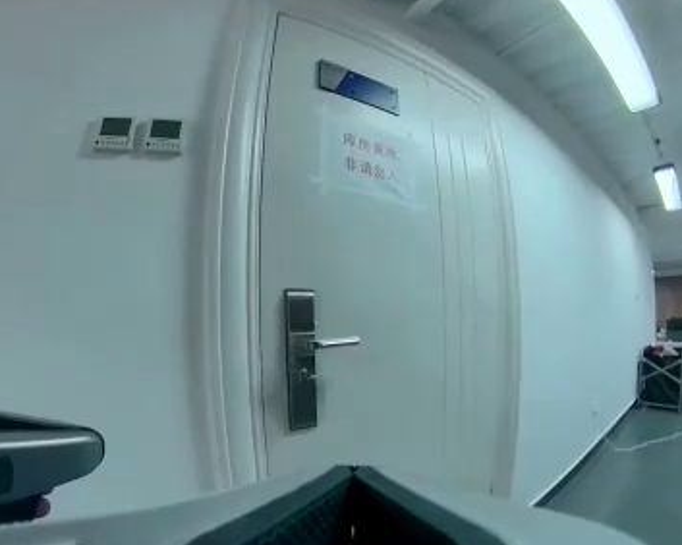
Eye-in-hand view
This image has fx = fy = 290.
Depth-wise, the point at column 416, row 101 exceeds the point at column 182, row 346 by 41 cm.
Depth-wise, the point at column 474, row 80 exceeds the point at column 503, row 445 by 21 cm.
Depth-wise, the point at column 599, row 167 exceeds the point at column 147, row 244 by 144 cm.
